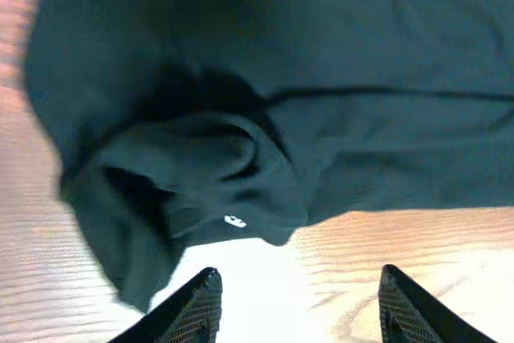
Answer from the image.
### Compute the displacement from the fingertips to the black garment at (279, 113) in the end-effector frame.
1.2 centimetres to the left, 0.0 centimetres up and 19.0 centimetres forward in the gripper frame.

